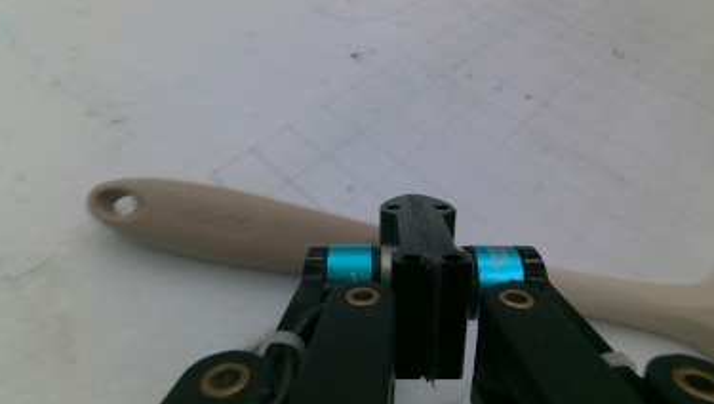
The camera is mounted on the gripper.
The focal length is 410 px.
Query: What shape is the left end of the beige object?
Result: It is rounded, with an oval hole through it.
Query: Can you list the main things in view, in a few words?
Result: Beige utensil, black gripper, marked white surface
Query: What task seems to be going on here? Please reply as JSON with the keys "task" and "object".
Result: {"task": "gripper positioned over or at a utensil, perhaps to pick it up", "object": "beige utensil with a long handle"}
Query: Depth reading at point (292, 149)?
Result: 17.3 centimeters from the camera.
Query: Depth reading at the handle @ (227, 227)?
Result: Approximately 12.5 centimeters.
